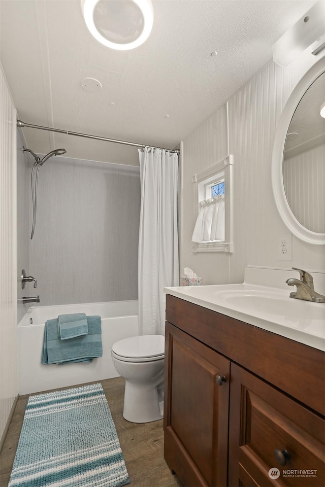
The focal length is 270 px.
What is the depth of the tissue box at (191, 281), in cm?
212.3
